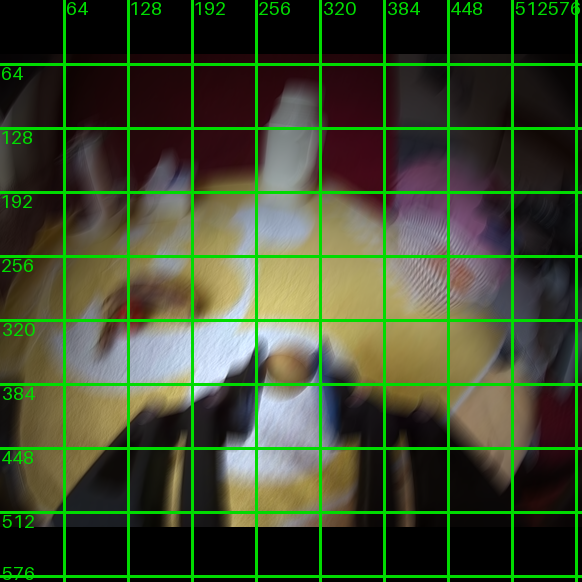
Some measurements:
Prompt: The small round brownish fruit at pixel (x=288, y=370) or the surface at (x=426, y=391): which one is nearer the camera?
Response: The small round brownish fruit at pixel (x=288, y=370) is closer to the camera.

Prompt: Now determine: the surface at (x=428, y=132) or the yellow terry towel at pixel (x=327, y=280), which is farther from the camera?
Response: Farther: the surface at (x=428, y=132)

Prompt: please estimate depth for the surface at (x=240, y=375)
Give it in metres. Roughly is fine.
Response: It's about 0.09 m away.

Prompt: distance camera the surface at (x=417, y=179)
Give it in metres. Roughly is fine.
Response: Somewhere near 1.18 m.

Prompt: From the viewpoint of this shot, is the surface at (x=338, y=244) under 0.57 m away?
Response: yes

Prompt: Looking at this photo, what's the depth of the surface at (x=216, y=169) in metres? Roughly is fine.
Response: Depth: 0.79 m.

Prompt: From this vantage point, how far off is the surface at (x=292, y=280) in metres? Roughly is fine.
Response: Its depth is about 0.27 m.

